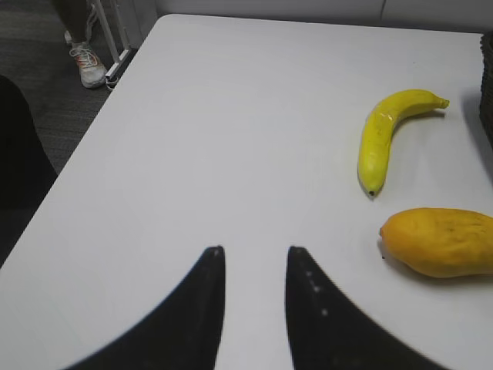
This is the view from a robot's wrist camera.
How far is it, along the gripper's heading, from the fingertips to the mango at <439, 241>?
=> 16.1 cm
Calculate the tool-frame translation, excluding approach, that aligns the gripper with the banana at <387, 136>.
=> 14.4 cm to the right, then 3.2 cm down
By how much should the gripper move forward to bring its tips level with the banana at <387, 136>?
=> 29.0 cm
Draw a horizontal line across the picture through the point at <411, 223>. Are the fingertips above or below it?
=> below
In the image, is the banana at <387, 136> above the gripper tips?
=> yes
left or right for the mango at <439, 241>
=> right
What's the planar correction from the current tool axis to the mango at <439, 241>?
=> 14.7 cm to the right, then 8.1 cm down
